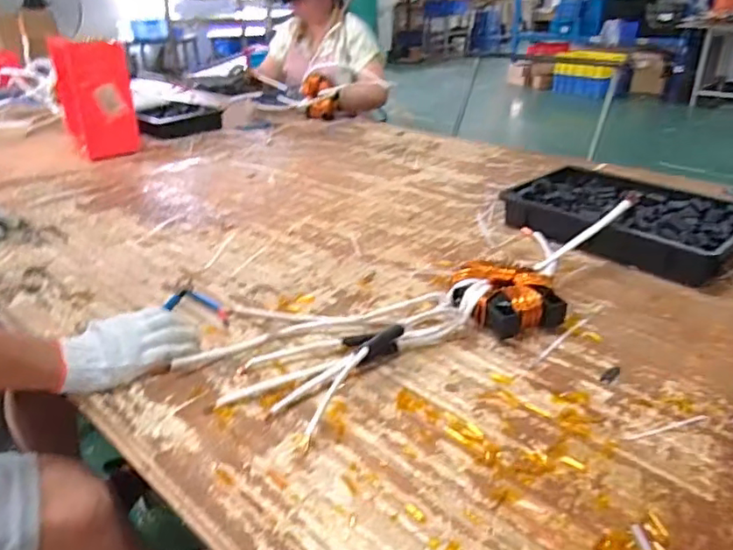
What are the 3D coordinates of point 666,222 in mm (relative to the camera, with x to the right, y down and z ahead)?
(471, -82, 873)

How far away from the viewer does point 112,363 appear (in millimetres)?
641

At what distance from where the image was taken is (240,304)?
0.798m

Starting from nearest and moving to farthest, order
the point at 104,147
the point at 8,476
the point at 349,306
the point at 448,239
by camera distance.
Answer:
1. the point at 8,476
2. the point at 349,306
3. the point at 448,239
4. the point at 104,147

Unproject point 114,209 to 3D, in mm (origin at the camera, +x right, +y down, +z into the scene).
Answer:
(-517, -134, 1122)

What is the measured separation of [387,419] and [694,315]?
1.493 ft

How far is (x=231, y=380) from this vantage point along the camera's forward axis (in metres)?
0.649

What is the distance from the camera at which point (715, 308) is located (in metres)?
0.757

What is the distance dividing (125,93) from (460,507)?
135.2 centimetres

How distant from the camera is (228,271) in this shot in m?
0.890

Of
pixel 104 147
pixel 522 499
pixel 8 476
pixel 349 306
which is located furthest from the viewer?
pixel 104 147

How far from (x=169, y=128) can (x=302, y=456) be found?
140.2 centimetres

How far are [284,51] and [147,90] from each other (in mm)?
546

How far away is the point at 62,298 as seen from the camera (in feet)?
2.703

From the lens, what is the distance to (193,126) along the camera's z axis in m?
1.720

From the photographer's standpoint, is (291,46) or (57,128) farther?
(291,46)

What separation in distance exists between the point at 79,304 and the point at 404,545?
602 millimetres

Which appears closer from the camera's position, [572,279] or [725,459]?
[725,459]

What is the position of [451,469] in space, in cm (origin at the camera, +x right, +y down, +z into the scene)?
(8.2, 18.8, 53.3)

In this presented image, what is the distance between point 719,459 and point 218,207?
940 millimetres

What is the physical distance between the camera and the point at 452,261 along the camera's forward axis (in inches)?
35.70

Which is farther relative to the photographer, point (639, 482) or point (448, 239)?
point (448, 239)

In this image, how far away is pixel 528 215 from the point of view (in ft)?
3.200
